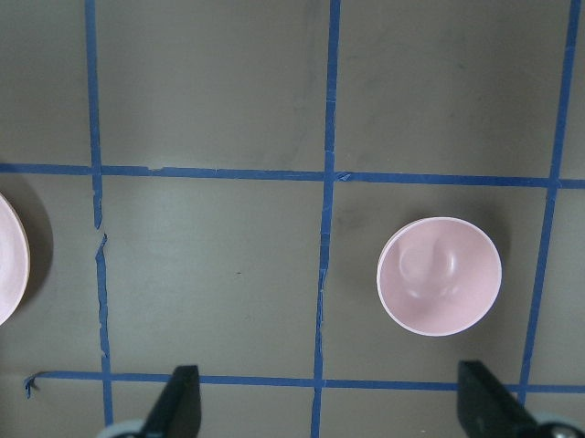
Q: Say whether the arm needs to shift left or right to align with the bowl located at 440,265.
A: right
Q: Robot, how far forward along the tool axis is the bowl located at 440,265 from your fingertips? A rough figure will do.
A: 0.30 m
